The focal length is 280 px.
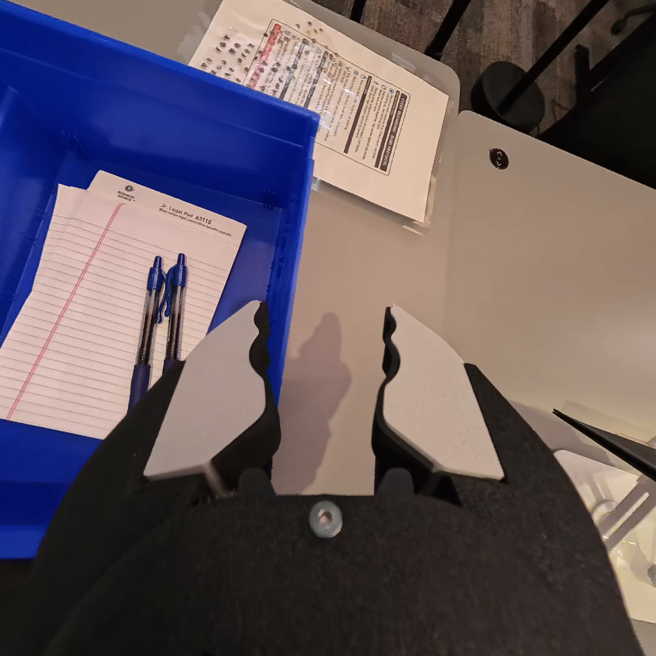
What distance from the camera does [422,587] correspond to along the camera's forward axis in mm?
41

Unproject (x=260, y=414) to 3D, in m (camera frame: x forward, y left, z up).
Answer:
(0.071, 0.018, -0.023)

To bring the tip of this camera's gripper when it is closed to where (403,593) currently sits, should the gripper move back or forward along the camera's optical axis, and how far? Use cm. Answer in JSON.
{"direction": "back", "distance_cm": 10.2}

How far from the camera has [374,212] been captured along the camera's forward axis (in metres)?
0.305

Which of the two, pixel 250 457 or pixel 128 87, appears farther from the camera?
pixel 128 87

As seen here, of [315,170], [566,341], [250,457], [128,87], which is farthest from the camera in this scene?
[566,341]

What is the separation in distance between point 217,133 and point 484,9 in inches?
89.43

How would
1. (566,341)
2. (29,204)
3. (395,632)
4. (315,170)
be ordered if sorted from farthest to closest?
(566,341) > (315,170) > (29,204) > (395,632)

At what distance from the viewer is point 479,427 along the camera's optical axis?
2.74 inches

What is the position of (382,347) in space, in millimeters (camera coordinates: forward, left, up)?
(282, -56, -21)

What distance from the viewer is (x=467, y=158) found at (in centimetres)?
39.3

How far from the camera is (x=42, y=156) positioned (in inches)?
8.35

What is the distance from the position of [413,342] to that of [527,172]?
0.483m

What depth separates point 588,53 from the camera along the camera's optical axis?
5.336 feet

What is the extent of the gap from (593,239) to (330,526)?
0.588 m

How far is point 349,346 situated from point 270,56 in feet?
1.073

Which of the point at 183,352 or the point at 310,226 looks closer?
the point at 183,352

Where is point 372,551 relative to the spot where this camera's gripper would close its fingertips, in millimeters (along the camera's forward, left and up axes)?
(-98, -8, -47)

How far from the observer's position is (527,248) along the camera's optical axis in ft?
1.279

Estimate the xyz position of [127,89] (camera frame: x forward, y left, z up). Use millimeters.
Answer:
(180, 131, 156)

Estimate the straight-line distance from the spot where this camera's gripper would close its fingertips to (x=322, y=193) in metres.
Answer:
0.199

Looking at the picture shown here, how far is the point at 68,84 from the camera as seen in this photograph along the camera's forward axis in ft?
0.589

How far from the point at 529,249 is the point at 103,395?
0.518 m

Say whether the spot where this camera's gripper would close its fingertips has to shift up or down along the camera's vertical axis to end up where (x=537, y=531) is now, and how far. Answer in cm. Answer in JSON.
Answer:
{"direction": "down", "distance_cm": 4.8}

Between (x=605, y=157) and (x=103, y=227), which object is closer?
(x=103, y=227)

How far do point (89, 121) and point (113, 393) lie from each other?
8.04 inches

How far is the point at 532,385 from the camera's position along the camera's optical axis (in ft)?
1.180
